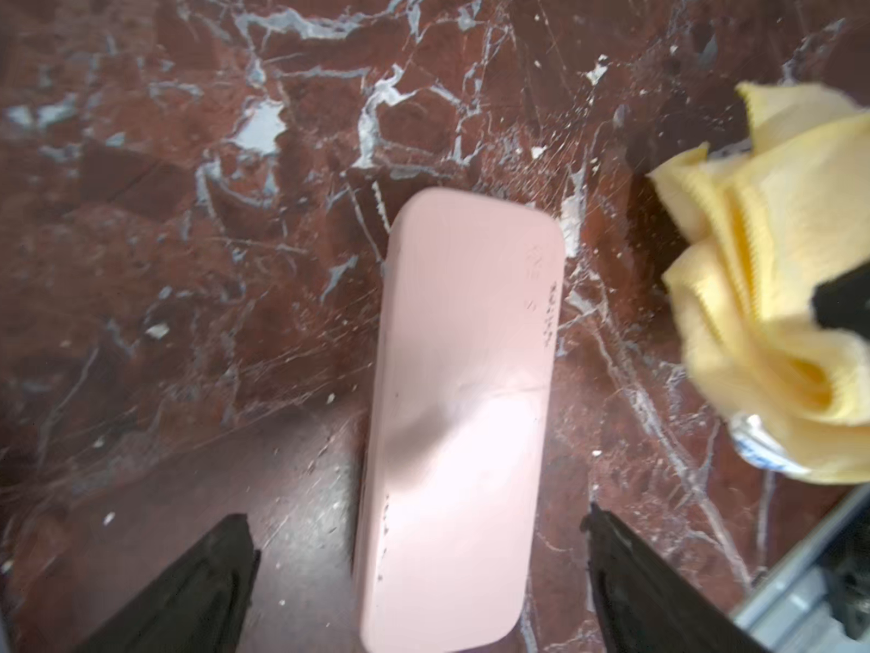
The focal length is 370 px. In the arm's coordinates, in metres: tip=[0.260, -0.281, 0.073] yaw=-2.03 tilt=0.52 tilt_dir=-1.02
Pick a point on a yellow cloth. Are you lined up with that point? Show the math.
Yellow cloth: at (784, 214)
Where the gripper would land: (390, 475)
Offset right in the image ~ 0.141 m
Offset up in the image ~ 0.087 m
Image right, in the arm's axes = (cos(yaw), sin(yaw)) = (cos(-2.03), sin(-2.03)) = (-0.443, -0.896)
Image up, in the arm's axes = (-sin(yaw), cos(yaw)) = (0.896, -0.443)
Move = offset right * image right + offset up * image up = 0.141 * (-0.443, -0.896) + 0.087 * (0.896, -0.443) = (0.015, -0.165) m
New position = tip + move = (0.260, -0.281) + (0.015, -0.165) = (0.275, -0.446) m
Length of the move = sqrt(0.015**2 + (-0.165)**2) = 0.166 m
Lined up (within 0.02 m)? 0.166 >= 0.02, so no
